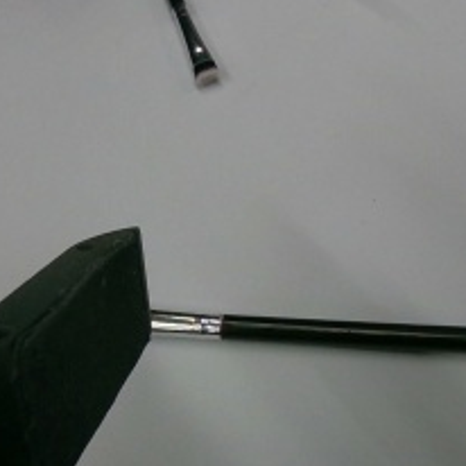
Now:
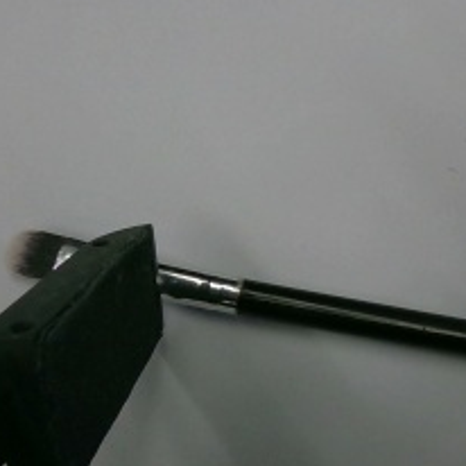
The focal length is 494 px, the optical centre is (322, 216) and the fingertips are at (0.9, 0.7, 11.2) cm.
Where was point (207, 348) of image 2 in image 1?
[193, 371]
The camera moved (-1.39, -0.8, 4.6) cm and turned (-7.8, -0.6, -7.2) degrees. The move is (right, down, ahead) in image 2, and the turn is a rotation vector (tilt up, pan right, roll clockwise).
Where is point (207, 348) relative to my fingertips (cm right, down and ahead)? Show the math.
Match in image 1: (193, 371)
Lens distortion: small
Corrected for the turn = (193, 371) rotated by (7.8, 0.6, 7.2) degrees = (189, 283)
Parallax in y = 283 - 348 = -65 px
Pixels from centre = 283 - 216 = 67 px
Depth = (focal length · move down - pixels from centre · move ahead) / parallax = (494 · (-0.8) - 67 · 4.6) / (-65) = (-395.2 - 308.2) / (-65) = -703.4 / (-65) = 10.8 cm
Right of the camera = (x - centre x) · depth / focal length = (207 - 322) · 10.8 / 494 = -2.5 cm
Down from the camera = (y - centre y) · depth / focal length = (348 - 216) · 10.8 / 494 = 2.9 cm
Offset = (right, down, depth) - fingertips = (-2.5, 2.9, 10.8) - (0.9, 0.7, 11.2) = (-3.4, 2.2, -0.4) cm
Between the fingers? no
